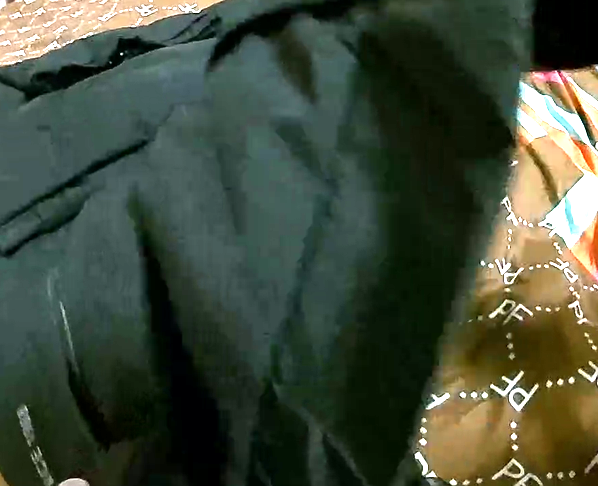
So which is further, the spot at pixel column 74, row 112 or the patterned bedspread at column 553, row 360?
spot at pixel column 74, row 112
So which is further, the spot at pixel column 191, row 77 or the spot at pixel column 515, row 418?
spot at pixel column 191, row 77
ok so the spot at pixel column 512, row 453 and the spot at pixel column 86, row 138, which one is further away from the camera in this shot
spot at pixel column 86, row 138
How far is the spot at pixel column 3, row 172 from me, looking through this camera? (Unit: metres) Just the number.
0.282
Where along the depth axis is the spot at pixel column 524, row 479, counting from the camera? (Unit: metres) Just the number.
0.225
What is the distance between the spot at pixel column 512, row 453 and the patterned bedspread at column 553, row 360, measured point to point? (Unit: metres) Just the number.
0.082
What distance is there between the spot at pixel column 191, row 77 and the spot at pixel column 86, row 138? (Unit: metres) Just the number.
0.107
